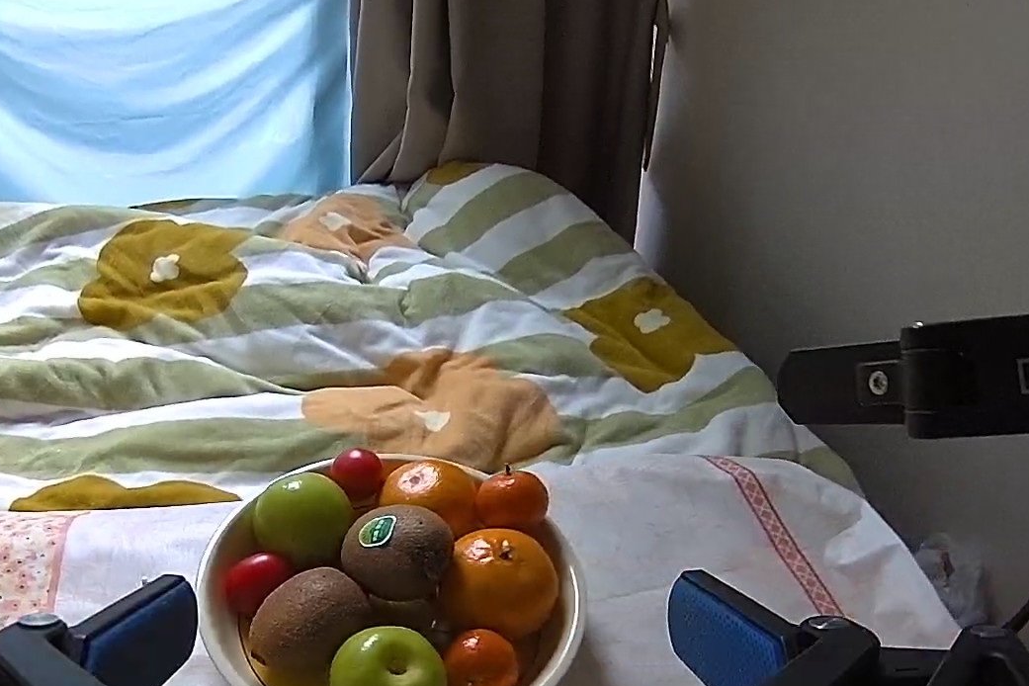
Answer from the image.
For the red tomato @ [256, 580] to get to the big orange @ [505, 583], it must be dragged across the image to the right.
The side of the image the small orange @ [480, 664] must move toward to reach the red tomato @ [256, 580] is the left.
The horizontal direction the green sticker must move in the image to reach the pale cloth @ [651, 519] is right.
